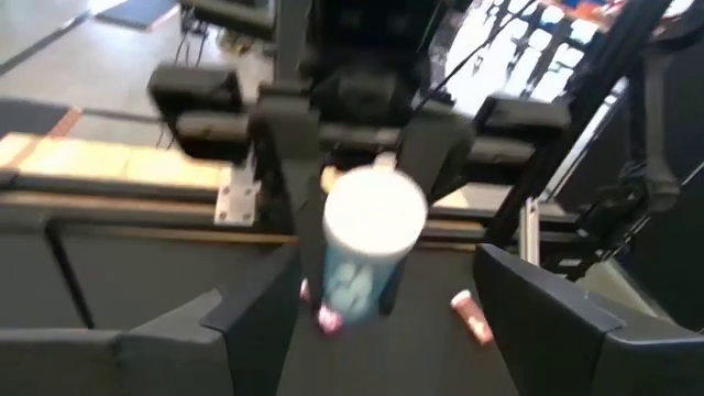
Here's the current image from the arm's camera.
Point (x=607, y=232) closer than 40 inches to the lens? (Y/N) Y
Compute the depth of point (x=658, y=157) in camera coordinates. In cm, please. 57 centimetres
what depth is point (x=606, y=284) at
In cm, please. 186 centimetres
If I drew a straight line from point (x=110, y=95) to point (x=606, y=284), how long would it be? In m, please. 3.10 metres
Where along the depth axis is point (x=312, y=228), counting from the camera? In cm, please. 14 centimetres
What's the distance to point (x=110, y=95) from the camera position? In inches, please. 88 inches
